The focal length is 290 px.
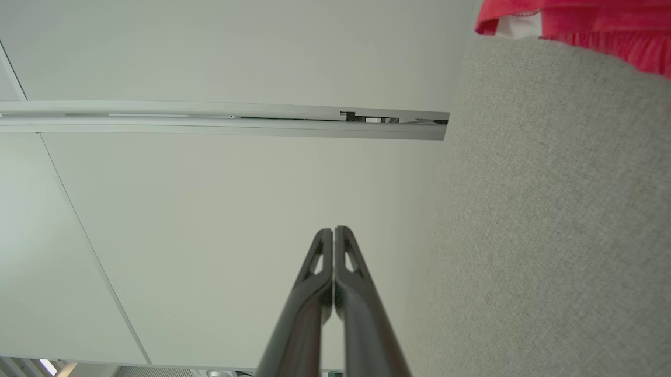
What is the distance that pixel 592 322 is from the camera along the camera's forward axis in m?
0.145

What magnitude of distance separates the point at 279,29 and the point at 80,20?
0.380 m

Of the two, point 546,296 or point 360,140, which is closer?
point 546,296

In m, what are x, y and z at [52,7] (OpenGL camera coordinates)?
(-0.535, 0.342, -0.532)

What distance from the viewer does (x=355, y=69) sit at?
23.52 inches

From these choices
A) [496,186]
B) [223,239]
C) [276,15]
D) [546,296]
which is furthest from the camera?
[223,239]

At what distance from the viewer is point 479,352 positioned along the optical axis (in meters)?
0.248

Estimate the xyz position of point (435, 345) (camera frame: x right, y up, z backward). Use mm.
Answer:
(132, -207, -368)

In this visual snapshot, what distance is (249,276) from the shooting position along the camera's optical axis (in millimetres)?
811

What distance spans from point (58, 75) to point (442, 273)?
0.813 meters

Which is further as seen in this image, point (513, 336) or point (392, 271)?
point (392, 271)

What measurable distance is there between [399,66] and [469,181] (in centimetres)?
38.4

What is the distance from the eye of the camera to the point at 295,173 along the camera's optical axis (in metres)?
0.684

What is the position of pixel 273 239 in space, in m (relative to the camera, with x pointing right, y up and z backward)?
(-0.166, -0.136, -0.762)

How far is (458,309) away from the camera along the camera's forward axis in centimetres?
29.7

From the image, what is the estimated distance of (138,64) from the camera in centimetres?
58.0

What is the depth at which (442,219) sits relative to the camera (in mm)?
371

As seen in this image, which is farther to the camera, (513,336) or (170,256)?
(170,256)

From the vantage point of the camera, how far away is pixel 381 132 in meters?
0.646

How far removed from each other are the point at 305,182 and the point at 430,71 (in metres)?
0.357

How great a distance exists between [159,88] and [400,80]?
0.495 m

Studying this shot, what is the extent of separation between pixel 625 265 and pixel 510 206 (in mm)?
94

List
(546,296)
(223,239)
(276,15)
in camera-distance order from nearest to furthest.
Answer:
(546,296) → (276,15) → (223,239)
